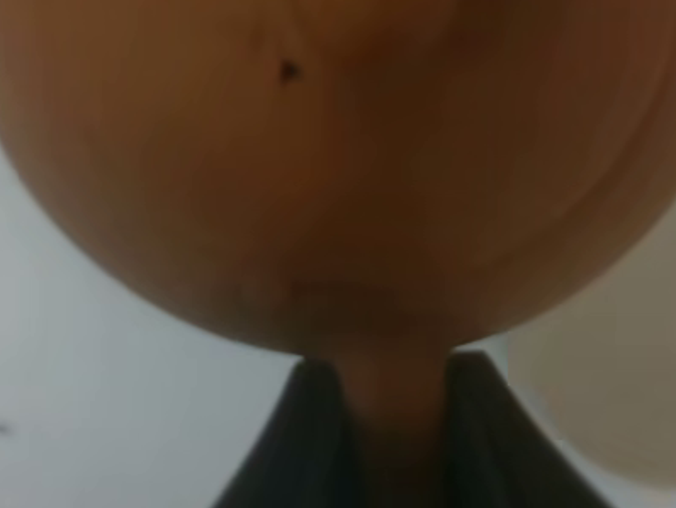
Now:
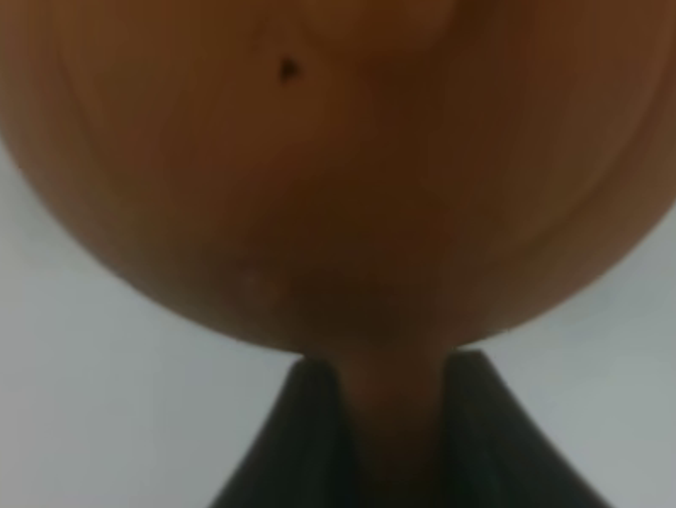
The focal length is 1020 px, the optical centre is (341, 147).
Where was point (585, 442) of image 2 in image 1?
out of view
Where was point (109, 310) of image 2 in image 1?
hidden
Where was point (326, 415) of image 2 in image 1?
on the gripper
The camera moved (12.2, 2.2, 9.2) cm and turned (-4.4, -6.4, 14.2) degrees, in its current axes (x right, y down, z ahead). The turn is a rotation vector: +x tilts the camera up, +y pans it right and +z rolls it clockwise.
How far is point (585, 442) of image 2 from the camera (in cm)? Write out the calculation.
In image 1: out of view, so can't triangulate
Depth ≈ 17.7 cm
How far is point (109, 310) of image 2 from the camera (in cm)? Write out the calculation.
In image 1: hidden, so can't triangulate
Depth ≈ 17.3 cm
